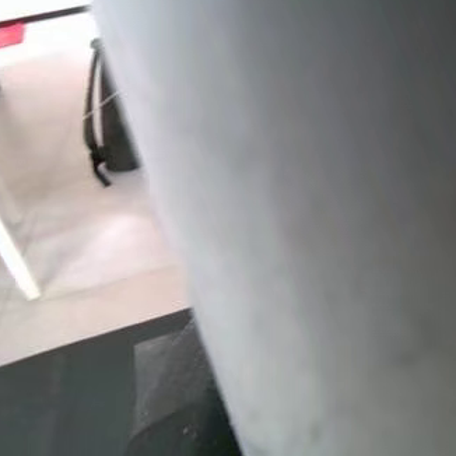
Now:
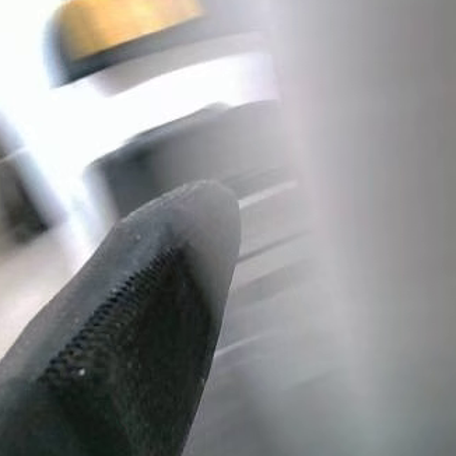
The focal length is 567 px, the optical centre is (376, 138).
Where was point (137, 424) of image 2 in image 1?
on the gripper
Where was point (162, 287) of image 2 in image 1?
on the gripper
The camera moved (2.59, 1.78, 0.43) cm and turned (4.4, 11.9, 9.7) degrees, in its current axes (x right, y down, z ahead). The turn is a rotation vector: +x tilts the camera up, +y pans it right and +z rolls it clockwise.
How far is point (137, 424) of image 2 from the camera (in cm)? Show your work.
Same point in image 1: it moves with the camera, so can't triangulate
Depth by eye ≈ 6.6 cm
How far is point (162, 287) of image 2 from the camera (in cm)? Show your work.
Same point in image 1: it moves with the camera, so can't triangulate
Depth by eye ≈ 7.0 cm
